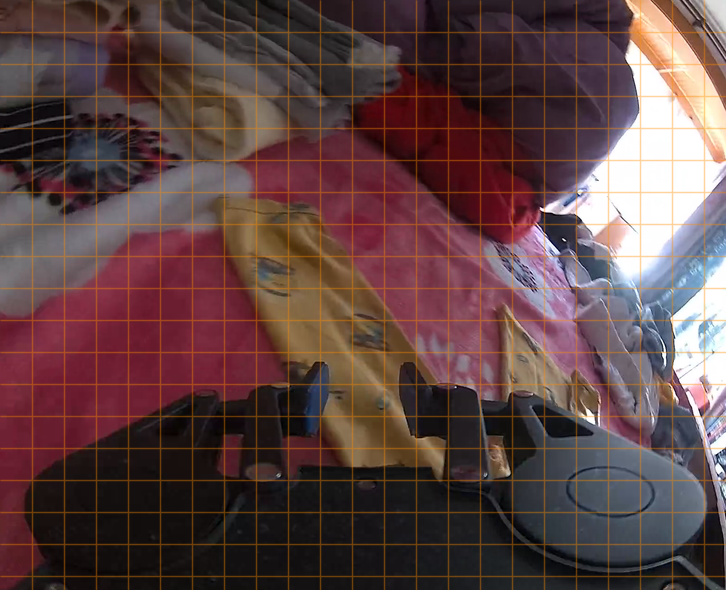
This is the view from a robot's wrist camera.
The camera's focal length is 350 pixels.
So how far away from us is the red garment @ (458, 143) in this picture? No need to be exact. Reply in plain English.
I'd say 451 mm.

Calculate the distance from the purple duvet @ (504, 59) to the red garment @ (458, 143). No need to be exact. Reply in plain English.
~165 mm

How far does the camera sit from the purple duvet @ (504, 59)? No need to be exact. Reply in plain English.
It's 404 mm away.

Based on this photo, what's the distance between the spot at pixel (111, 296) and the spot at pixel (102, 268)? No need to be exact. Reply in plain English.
My estimate is 16 mm.

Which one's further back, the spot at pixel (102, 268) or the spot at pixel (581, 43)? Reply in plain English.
I think the spot at pixel (581, 43).

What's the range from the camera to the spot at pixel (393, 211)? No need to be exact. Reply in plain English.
Maybe 344 mm.

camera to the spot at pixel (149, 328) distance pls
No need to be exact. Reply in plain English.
The camera is 133 mm from the spot at pixel (149, 328).

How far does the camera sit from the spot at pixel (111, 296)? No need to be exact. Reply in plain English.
About 126 mm.

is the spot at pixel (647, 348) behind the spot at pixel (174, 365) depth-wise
yes

